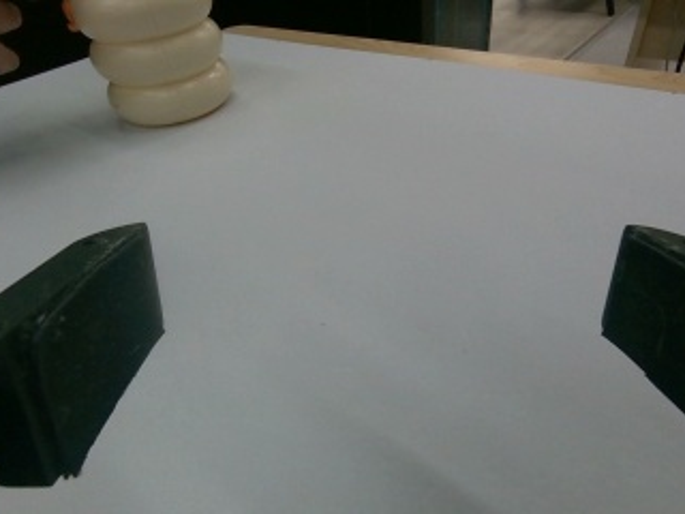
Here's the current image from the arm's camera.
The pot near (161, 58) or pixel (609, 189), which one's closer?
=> pixel (609, 189)
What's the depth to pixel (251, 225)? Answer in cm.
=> 26.0 centimetres
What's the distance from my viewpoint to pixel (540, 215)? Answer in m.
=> 0.236 metres
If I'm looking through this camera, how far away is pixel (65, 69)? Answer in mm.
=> 546 millimetres
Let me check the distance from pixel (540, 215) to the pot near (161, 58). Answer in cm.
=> 28.6 centimetres
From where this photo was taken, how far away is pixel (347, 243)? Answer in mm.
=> 239 millimetres
